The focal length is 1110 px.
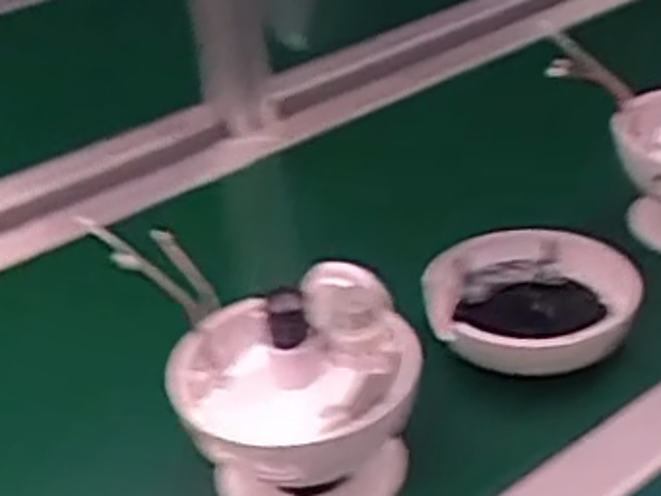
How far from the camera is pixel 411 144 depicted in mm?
1131

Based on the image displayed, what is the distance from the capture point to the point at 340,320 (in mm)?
558

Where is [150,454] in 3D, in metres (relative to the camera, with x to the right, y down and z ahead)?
(-0.108, 0.124, 0.669)

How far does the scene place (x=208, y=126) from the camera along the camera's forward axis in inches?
40.45

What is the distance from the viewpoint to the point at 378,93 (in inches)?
41.55

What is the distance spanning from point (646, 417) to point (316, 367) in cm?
19.1

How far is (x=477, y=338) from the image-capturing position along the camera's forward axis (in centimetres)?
61.4

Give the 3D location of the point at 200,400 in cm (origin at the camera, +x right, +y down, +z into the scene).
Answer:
(-6.4, 7.5, 55.2)

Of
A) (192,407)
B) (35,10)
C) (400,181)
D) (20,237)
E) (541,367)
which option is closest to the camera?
(192,407)

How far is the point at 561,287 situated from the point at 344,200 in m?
0.431

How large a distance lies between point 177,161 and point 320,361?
1.442 feet

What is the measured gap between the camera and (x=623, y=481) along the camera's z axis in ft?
1.864

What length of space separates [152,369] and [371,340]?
0.131 m

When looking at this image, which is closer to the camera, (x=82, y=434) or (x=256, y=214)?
(x=82, y=434)

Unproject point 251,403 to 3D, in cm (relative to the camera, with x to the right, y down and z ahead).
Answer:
(-4.0, 7.8, 55.7)

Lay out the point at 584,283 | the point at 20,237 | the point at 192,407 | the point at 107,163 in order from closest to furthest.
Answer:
the point at 192,407, the point at 584,283, the point at 20,237, the point at 107,163

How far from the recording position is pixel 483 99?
3.921 feet

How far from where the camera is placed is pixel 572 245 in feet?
2.336

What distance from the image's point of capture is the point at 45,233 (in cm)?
87.9

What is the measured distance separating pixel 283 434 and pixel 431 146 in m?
0.642

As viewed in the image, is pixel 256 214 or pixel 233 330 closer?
pixel 233 330

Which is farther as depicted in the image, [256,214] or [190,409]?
[256,214]

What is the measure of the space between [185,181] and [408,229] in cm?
36.8
